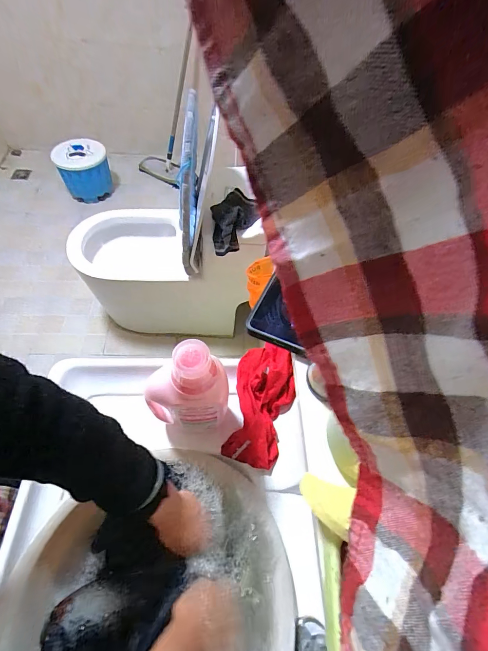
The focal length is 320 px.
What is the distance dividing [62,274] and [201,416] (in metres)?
1.463

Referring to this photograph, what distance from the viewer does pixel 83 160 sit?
164.8cm

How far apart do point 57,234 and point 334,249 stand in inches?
75.52

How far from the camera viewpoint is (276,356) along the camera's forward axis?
579 mm

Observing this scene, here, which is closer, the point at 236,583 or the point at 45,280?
the point at 236,583

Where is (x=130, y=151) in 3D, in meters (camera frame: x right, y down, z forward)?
(-0.719, -1.098, 2.054)

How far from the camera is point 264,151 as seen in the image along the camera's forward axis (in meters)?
0.108

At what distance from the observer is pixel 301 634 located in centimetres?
44.1

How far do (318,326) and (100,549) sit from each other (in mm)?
556

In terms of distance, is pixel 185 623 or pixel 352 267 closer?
pixel 352 267

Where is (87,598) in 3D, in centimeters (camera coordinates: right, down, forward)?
(-22.1, 38.6, 46.0)

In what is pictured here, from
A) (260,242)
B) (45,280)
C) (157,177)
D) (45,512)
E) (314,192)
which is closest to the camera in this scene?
(314,192)

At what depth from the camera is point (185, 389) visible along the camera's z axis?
0.406m

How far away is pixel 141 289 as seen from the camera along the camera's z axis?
118.3 cm

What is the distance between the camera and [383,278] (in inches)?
4.07

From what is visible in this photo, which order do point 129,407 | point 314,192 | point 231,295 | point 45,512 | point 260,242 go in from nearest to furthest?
point 314,192 < point 45,512 < point 129,407 < point 260,242 < point 231,295

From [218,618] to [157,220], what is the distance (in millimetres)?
1243

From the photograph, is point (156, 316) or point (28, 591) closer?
point (28, 591)

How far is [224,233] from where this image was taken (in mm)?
932

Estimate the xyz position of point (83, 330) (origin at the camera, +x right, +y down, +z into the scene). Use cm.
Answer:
(-71.6, 2.1, 145.0)

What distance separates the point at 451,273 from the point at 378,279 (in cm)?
2.2

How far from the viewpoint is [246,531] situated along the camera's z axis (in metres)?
0.495

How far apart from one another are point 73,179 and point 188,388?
178.0cm
